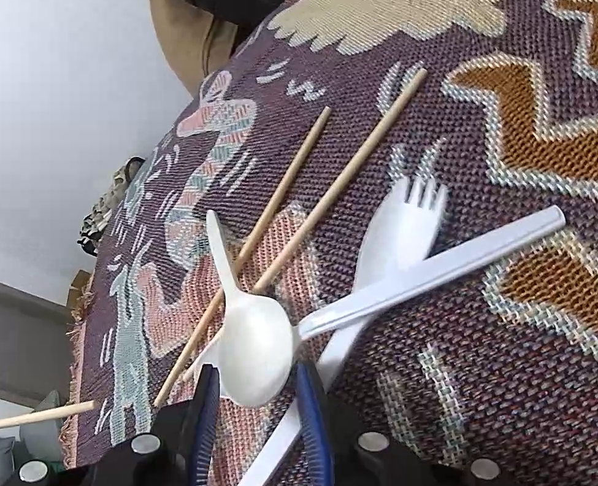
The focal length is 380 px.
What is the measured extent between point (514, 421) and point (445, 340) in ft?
0.111

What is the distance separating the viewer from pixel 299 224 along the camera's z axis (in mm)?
178

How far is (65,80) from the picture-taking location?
136.1cm

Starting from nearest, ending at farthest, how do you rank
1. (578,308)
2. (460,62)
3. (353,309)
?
1. (578,308)
2. (353,309)
3. (460,62)

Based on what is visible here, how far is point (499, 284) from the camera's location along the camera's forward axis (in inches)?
3.94

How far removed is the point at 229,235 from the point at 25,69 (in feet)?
5.760

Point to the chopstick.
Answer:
(16, 419)

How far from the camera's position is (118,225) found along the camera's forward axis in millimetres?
438

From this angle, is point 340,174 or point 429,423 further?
point 340,174

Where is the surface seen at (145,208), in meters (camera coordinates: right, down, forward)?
(-0.161, -0.039, 0.376)

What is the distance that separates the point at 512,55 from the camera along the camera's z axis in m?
0.122

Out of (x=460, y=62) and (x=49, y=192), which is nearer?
(x=460, y=62)

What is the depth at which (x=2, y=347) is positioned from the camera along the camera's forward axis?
74.17 inches

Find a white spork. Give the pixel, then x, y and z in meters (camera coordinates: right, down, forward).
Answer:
(396, 230), at (0.035, -0.005, 0.131)

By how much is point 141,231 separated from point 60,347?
8.330 feet

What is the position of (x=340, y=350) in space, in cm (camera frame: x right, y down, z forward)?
(1.4, 3.6, 12.3)

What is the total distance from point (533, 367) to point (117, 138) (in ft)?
6.311

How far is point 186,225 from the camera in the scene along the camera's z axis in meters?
0.270

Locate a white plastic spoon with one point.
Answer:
(256, 346)

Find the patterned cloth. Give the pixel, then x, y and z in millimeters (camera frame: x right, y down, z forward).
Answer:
[531,408], at (63, 41, 79)

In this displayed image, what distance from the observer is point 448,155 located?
13.1 centimetres
